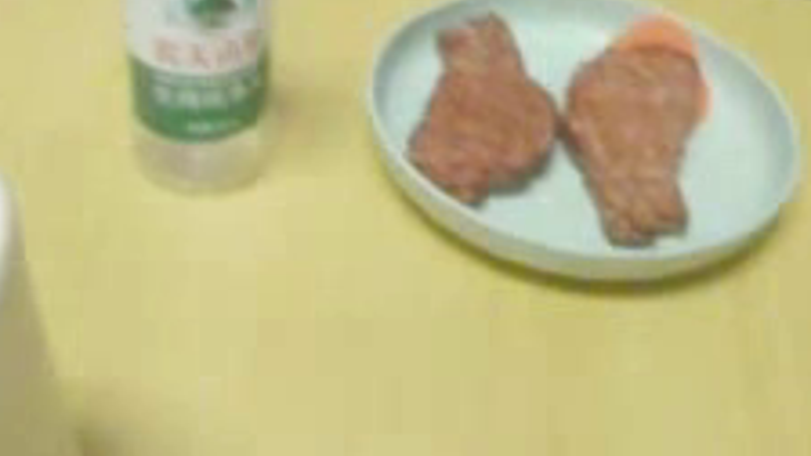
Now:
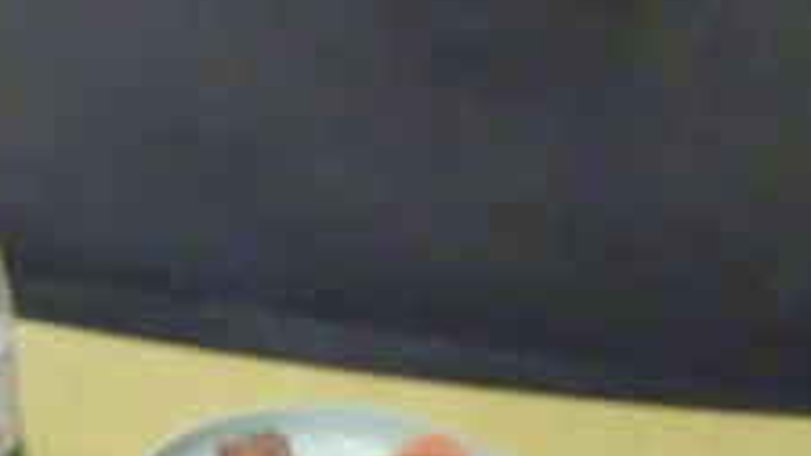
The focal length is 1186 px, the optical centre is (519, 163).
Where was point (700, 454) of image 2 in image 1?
out of view
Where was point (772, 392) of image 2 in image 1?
out of view
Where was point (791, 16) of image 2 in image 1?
out of view
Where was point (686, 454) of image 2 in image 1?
out of view
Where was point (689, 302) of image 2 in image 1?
out of view
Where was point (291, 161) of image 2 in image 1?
out of view
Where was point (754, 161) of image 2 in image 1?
out of view
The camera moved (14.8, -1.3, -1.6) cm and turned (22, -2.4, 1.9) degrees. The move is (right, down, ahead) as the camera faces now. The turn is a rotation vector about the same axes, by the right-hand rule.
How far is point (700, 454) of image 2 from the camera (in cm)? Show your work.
In image 1: out of view, so can't triangulate
Depth by eye: about 68.1 cm
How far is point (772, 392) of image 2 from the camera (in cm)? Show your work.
In image 1: out of view, so can't triangulate
Depth by eye: about 85.3 cm
